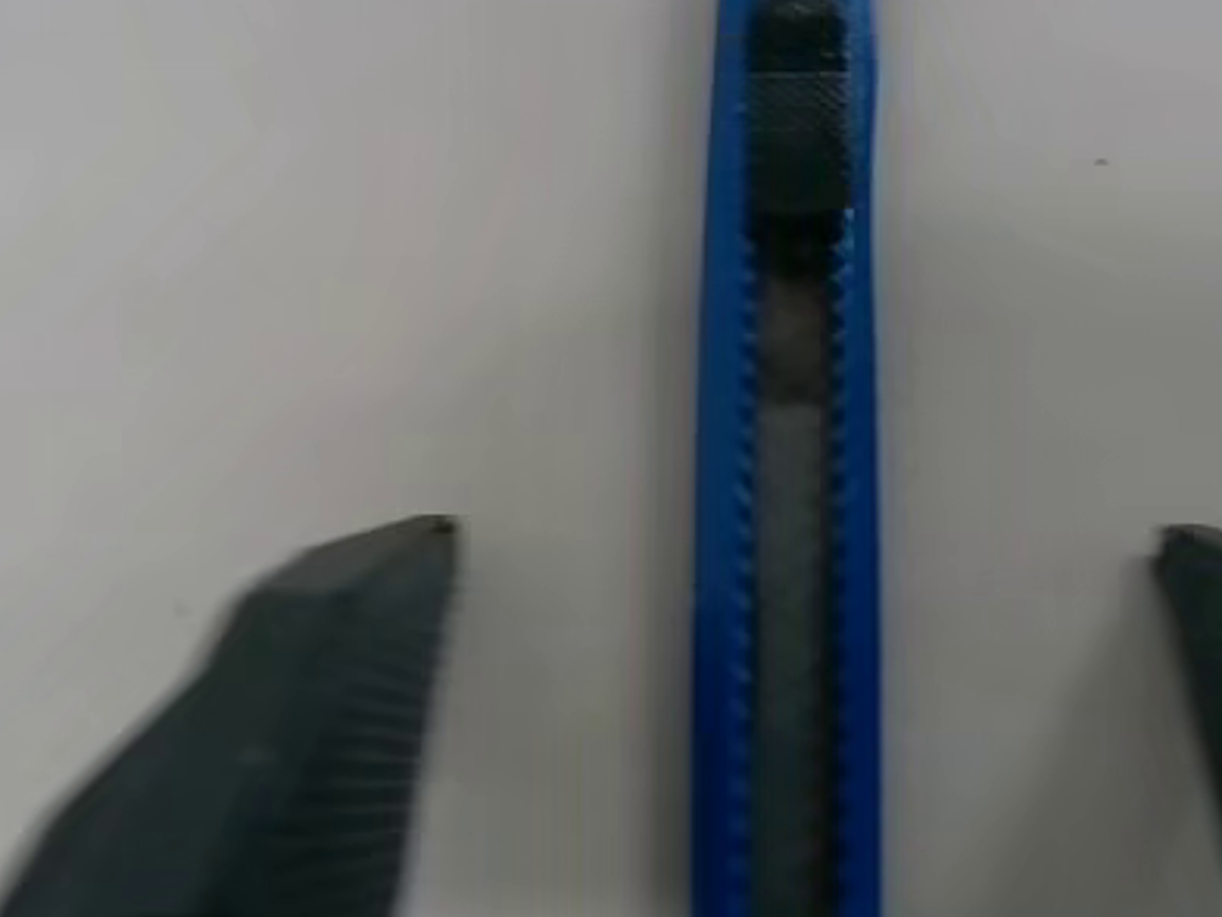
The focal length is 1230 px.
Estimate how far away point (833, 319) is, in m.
0.103
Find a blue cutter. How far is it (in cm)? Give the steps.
Pixel: (787, 575)
Edges: (696, 514), (877, 514)
Size in the image = 877 - 696 = 181 px
Real size ~ 1.5 cm
Distance from the camera = focal length * real size / size in the image = 1230 * 1.5 / 181 = 10.2 cm
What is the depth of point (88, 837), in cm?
6.5
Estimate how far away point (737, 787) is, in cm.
9.3
